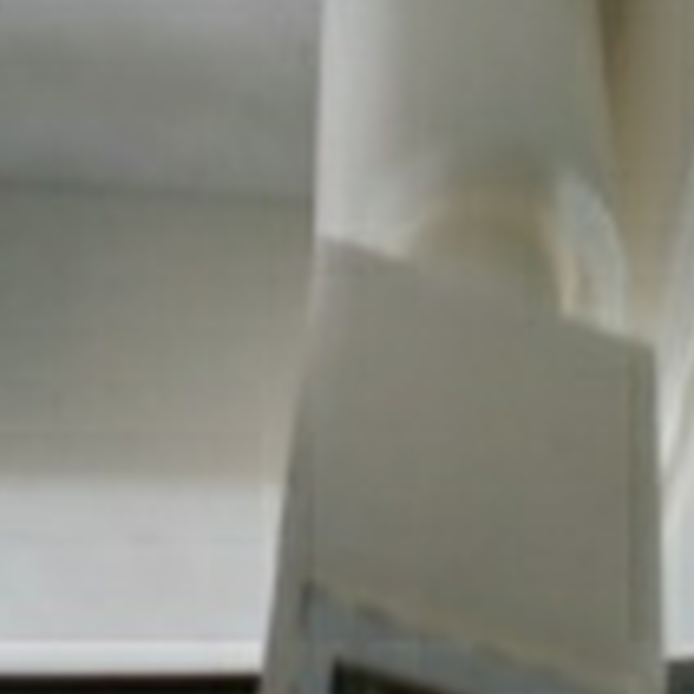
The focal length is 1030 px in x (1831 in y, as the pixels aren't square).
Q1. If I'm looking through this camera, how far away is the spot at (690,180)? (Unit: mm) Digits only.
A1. 96

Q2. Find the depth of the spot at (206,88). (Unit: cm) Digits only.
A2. 12.3

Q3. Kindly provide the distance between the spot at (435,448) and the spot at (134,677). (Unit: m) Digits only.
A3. 0.134

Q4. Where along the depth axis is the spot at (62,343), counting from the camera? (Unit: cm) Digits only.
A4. 12.4

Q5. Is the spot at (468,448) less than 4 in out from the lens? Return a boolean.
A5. true

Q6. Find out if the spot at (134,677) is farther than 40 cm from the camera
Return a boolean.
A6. false

